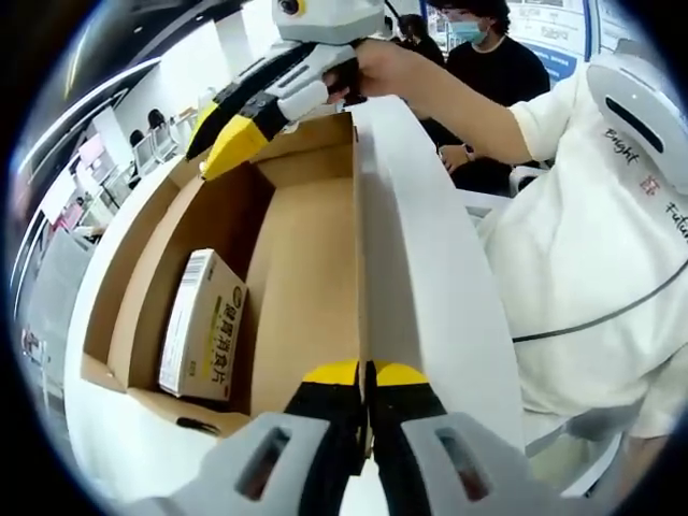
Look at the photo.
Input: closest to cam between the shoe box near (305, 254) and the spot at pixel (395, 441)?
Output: The spot at pixel (395, 441), by the look of it.
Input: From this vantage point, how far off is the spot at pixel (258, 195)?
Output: Estimated at 27.2 centimeters.
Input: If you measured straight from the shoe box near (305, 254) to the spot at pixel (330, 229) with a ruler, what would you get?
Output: Roughly 3.7 centimeters in a straight line.
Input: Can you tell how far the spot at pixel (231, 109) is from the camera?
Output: It's 12.2 centimeters away.
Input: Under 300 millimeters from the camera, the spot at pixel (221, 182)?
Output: Yes
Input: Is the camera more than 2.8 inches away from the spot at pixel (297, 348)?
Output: Yes
